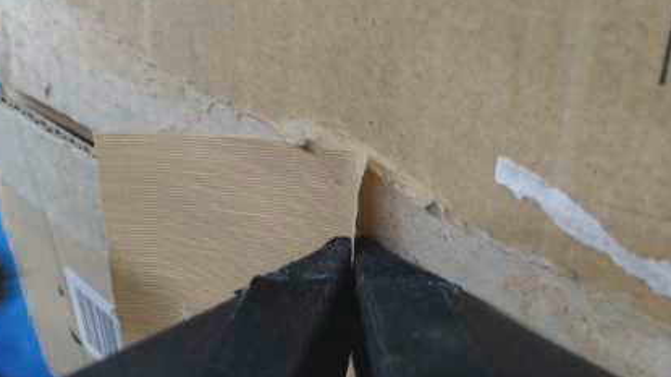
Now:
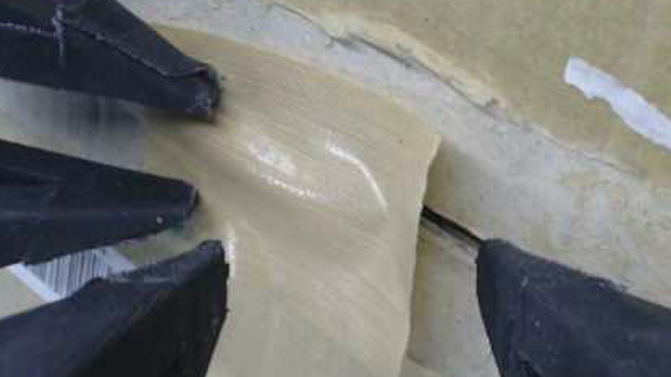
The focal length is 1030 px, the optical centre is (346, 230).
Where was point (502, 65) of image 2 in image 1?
[438, 166]
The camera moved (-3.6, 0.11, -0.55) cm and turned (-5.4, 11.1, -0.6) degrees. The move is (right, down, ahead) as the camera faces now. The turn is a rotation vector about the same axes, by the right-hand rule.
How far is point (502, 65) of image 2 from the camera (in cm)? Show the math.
Match in image 1: (438, 166)
Lens distortion: small
Without the rotation = (438, 166) rotated by (5.4, -11.1, 0.6) degrees = (239, 67)
Disparity in x = 239 - 502 = -263 px
Pixels from centre = 239 - 346 = -107 px
Depth = (focal length * move right - pixels from centre * move ahead) / disparity = (1030 * (-3.6) - (-107) * (-0.55)) / (-263) = (-3708 - 58.85) / (-263) = -3766.85 / (-263) = 14.3 cm
